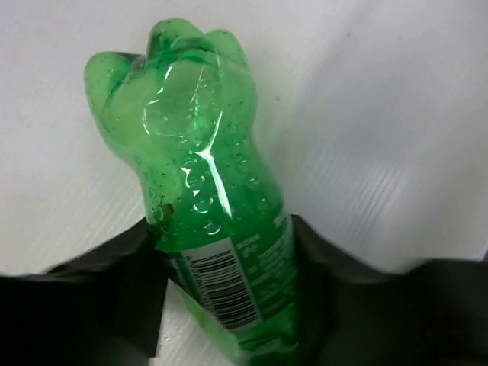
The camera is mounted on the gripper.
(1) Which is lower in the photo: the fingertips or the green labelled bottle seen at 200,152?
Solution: the fingertips
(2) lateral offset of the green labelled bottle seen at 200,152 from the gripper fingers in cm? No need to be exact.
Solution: 1 cm to the left
